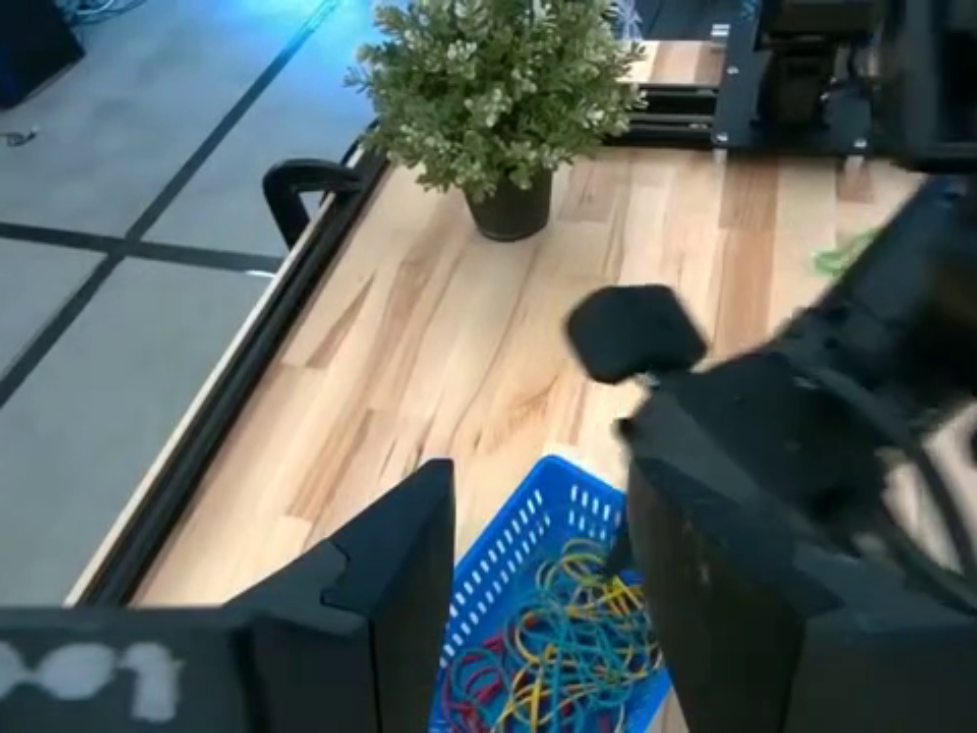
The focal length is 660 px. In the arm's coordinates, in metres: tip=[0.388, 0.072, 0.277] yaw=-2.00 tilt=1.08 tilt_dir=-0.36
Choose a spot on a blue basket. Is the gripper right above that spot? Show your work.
Blue basket: at (566, 508)
Spot straight below the gripper: below the image
Gap right in the image ≈ 0.002 m
Gap up in the image ≈ 0.136 m
Image right, in the arm's axes = (cos(yaw), sin(yaw)) = (cos(-2.00), sin(-2.00)) = (-0.416, -0.909)
Image up, in the arm's axes = (-sin(yaw), cos(yaw)) = (0.909, -0.416)
Move = gap right × image right + gap up × image up = 0.002 × (-0.416, -0.909) + 0.136 × (0.909, -0.416) = (0.123, -0.058) m
Goal = tip + move = (0.388, 0.072) + (0.123, -0.058) = (0.511, 0.014) m
Length of the move = √(0.123² + (-0.058)²) = 0.136 m
Lined up (within 0.02 m)? 0.136 ≥ 0.02, so no
